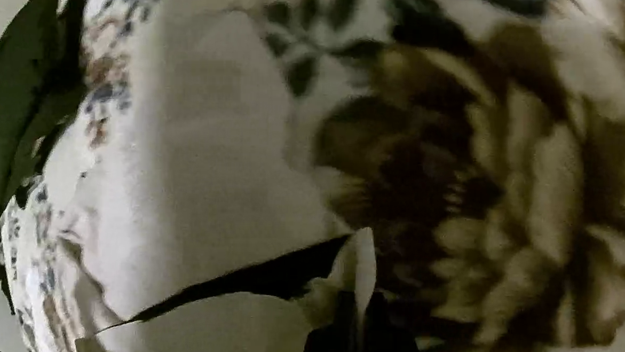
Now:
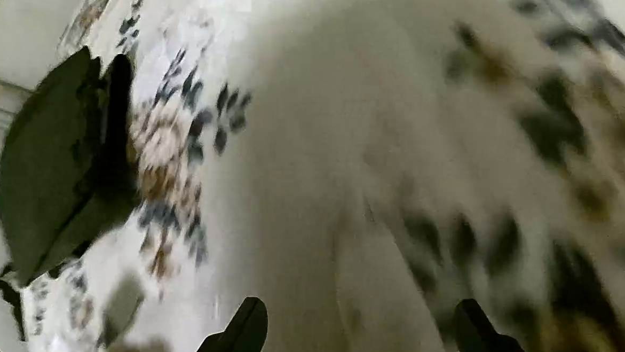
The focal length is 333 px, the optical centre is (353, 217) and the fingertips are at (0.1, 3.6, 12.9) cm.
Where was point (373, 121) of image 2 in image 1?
out of view
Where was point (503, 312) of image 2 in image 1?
[344, 52]
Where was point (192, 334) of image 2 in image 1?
[118, 180]
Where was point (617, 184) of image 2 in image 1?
out of view
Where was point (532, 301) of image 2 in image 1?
[373, 39]
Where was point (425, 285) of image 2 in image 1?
[278, 50]
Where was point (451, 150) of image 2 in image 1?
out of view
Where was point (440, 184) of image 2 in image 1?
out of view
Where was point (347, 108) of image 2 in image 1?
out of view
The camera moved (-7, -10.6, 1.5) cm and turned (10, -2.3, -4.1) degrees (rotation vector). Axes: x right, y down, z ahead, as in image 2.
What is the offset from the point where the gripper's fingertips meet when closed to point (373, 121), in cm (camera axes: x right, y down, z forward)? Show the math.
Same point in image 1: out of view, so can't triangulate
Depth ≈ 20.1 cm
Right of the camera ≈ 1.2 cm
Down from the camera ≈ -6.0 cm
From the fingertips = (right, down, depth) - fingertips = (1.2, -6.0, 20.1) - (0.1, 3.6, 12.9) = (1.1, -9.6, 7.2) cm
Between the fingers? no
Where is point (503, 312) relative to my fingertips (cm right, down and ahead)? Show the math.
Same point in image 1: (344, 52)
Lens distortion: too large to triangulate
Depth ≈ 15.8 cm
Right of the camera ≈ 7.9 cm
Down from the camera ≈ 5.0 cm
From the fingertips = (right, down, depth) - fingertips = (7.9, 5.0, 15.8) - (0.1, 3.6, 12.9) = (7.8, 1.4, 2.9) cm
Between the fingers? no
